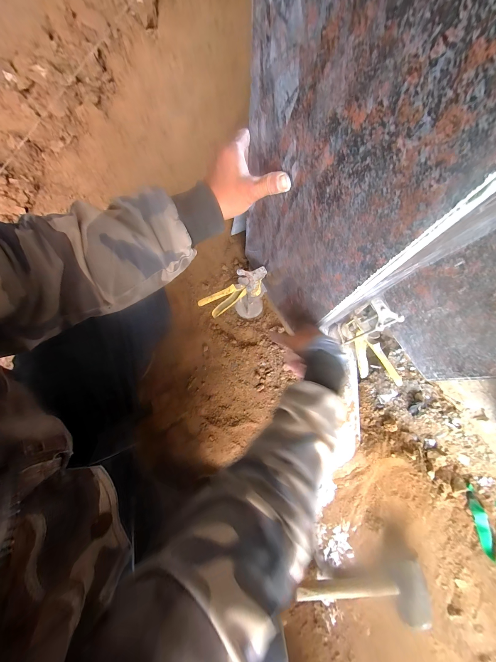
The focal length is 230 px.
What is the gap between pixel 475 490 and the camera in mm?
604

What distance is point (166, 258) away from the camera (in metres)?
0.308

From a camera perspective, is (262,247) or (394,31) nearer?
(394,31)

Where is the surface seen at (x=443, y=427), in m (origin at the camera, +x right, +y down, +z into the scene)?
(0.526, 0.259, 0.626)

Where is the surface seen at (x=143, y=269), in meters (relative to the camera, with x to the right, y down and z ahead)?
(-0.138, -0.081, 0.307)

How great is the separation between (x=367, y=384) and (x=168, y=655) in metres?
0.671

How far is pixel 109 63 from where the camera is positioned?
2.950 feet

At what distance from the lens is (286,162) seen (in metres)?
0.288

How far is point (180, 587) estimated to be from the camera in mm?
152

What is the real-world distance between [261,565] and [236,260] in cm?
67.8

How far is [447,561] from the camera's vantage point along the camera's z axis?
55.6 centimetres

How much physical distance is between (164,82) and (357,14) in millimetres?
1129

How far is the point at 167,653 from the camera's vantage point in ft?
0.417

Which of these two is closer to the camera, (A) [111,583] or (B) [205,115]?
(A) [111,583]

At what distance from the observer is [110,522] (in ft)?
0.632

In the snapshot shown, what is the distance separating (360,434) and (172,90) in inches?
53.27

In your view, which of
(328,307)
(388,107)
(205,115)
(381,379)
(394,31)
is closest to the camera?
(394,31)

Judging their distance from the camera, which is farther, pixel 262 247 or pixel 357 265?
pixel 262 247

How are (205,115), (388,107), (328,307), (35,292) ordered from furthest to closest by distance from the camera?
(205,115) > (328,307) > (35,292) > (388,107)

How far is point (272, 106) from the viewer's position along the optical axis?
263 millimetres

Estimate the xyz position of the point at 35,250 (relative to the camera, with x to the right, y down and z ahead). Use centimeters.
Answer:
(-21.5, -8.1, 23.4)

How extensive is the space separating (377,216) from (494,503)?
84.9 centimetres

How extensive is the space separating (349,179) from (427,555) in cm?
83.4
